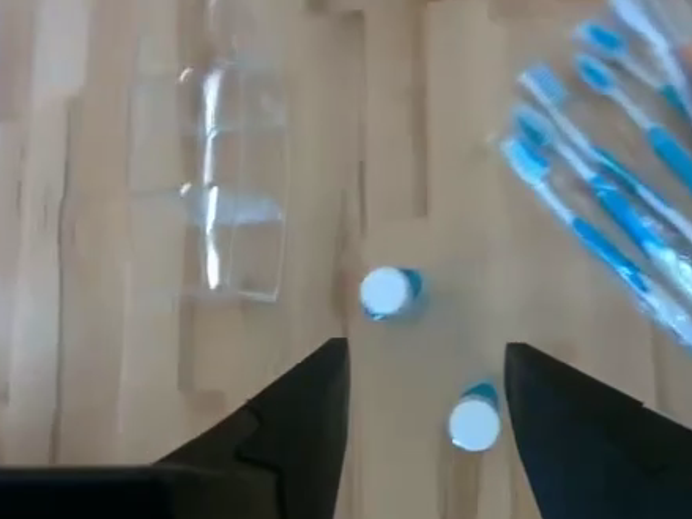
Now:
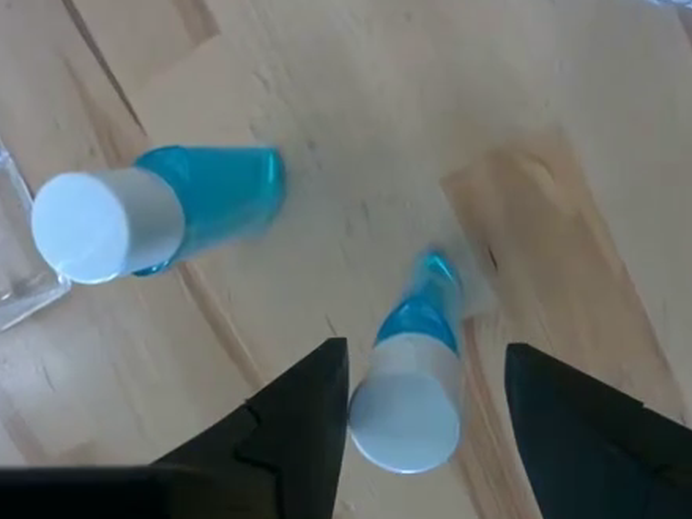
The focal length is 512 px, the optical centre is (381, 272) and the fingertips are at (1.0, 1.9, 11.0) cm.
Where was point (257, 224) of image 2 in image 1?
[409, 319]
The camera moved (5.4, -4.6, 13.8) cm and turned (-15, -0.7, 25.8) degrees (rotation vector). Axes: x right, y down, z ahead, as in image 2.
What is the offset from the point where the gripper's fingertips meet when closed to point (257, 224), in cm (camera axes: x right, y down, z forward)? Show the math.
Same point in image 1: (409, 319)
Lens distortion: small
Without the rotation = (409, 319) rotated by (15, 0.7, -25.8) degrees = (403, 170)
Shift in x = 403 - 257 = 146 px
Pixels from centre = 403 - 381 = 22 px
Depth = (focal length * move right - pixels from centre * move ahead) / shift = (512 * 5.4 - 22 * 13.8) / 146 = (2764.8 - 303.6) / 146 = 2461.2 / 146 = 16.9 cm
Right of the camera = (x - centre x) * depth / focal length = (257 - 381) * 16.9 / 512 = -4.1 cm
Down from the camera = (y - centre y) * depth / focal length = (224 - 272) * 16.9 / 512 = -1.6 cm
From the fingertips = (right, down, depth) - fingertips = (-4.1, -1.6, 16.9) - (1.0, 1.9, 11.0) = (-5.1, -3.5, 5.9) cm
If I closed now, would that point be between the fingertips? no
